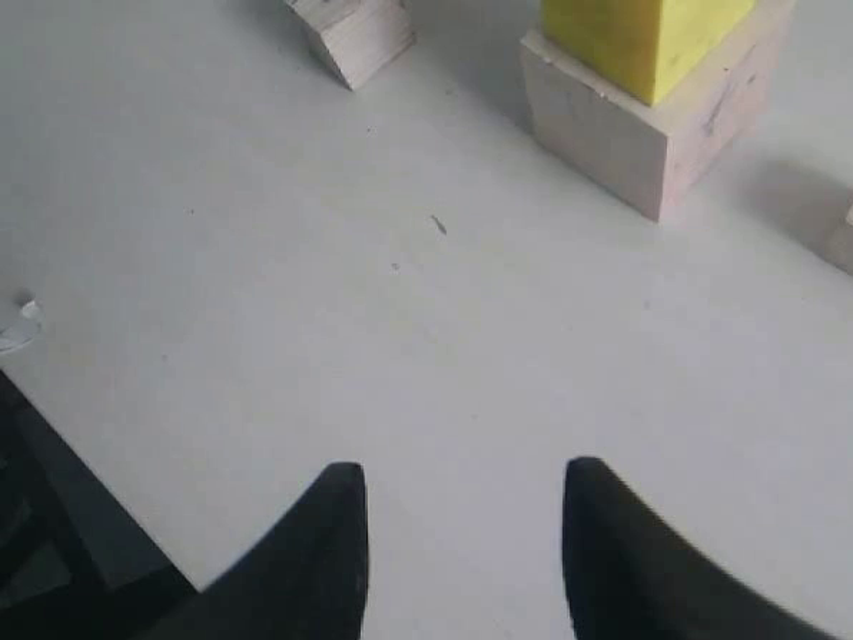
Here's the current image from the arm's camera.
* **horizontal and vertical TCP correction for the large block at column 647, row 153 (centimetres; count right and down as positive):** [8.2, -3.3]
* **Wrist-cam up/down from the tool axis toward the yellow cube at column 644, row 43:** up
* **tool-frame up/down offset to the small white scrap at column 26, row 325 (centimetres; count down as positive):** 7.8
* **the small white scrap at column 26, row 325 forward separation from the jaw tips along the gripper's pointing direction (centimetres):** 29.2
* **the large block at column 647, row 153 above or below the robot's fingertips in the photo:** above
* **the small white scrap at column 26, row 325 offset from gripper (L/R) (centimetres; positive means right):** -25.0
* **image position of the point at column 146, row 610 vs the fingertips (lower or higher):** lower
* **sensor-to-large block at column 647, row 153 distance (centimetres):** 30.1
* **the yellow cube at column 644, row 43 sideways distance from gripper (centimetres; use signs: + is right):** 6.8
